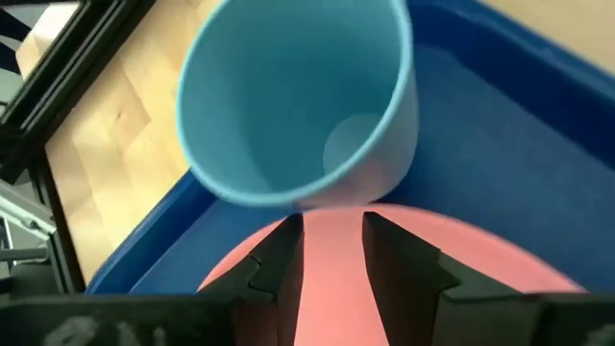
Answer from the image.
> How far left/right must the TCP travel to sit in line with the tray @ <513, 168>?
Approximately 8.3 centimetres to the right.
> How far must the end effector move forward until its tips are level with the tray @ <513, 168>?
3.6 centimetres ahead.
